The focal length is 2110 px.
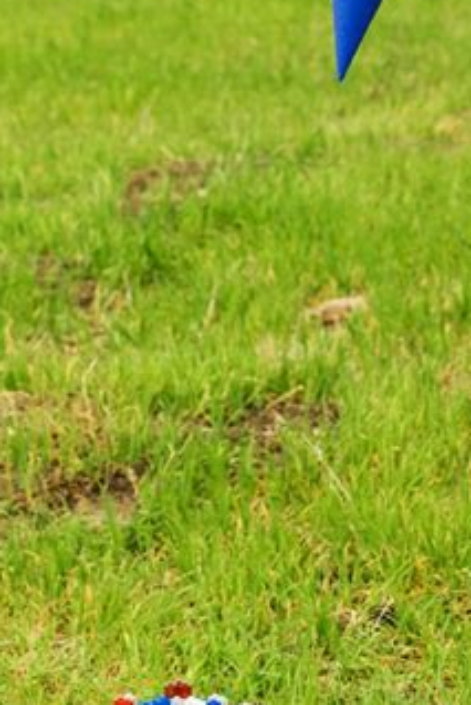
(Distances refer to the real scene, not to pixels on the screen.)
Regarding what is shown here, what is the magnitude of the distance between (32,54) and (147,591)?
17.9 feet

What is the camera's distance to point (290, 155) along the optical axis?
7.14 m

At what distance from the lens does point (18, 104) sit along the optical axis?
8.04m

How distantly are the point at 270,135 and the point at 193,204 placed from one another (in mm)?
1241

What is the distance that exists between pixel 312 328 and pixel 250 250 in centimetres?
66

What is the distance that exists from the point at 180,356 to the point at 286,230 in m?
1.25

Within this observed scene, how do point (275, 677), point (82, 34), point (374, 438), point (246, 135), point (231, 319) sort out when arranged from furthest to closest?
point (82, 34) > point (246, 135) > point (231, 319) > point (374, 438) > point (275, 677)

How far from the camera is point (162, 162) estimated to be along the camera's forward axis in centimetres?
707

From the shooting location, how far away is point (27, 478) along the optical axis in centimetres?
433

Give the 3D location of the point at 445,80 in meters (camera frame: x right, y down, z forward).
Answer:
(0.88, -1.14, 8.83)

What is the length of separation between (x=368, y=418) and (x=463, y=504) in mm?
486

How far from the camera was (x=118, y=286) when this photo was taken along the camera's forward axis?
18.5 feet

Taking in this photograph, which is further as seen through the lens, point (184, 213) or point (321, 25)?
point (321, 25)

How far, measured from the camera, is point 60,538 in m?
4.03

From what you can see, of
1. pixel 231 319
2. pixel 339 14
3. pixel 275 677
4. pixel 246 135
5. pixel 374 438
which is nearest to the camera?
pixel 339 14

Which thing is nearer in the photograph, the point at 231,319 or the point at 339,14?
the point at 339,14

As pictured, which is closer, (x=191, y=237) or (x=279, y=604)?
(x=279, y=604)

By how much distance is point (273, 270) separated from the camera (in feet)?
18.5

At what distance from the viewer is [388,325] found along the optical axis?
524cm

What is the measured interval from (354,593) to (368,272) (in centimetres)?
196

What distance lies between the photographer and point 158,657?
11.6 ft

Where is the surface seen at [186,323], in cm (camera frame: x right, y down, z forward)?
(-12, -7, 520)

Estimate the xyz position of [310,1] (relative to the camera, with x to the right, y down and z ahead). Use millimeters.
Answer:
(389, -1817, 10884)
